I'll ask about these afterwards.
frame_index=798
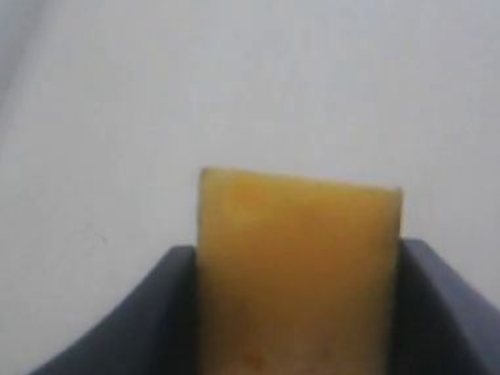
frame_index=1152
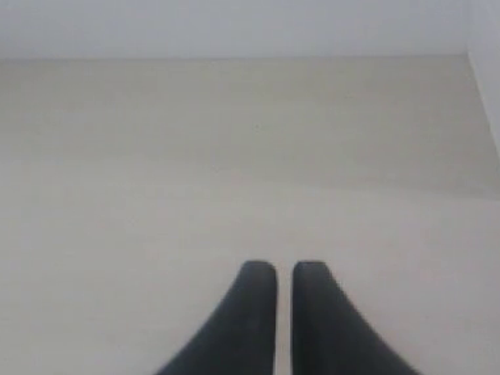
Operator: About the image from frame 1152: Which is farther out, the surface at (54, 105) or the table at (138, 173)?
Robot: surface at (54, 105)
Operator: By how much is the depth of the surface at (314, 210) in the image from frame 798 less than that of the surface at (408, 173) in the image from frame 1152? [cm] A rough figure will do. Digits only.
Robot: 37
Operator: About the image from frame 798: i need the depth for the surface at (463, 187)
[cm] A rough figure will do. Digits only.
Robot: 24
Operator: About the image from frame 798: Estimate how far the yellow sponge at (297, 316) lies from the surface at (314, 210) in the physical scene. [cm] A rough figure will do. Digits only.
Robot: 2
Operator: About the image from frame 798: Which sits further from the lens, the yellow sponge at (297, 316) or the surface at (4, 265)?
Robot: surface at (4, 265)
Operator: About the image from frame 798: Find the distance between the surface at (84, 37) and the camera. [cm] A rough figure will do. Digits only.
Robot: 33
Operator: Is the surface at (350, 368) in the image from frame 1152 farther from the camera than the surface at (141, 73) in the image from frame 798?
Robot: No
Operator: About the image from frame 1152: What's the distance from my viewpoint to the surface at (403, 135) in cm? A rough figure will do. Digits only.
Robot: 52
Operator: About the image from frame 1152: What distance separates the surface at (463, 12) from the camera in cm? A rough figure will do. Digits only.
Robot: 60
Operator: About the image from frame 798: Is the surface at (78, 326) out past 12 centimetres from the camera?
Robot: Yes
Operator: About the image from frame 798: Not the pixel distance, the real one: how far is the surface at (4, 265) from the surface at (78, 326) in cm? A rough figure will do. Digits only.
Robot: 5
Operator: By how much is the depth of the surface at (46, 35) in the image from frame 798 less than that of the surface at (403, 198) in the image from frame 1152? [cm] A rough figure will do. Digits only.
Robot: 11
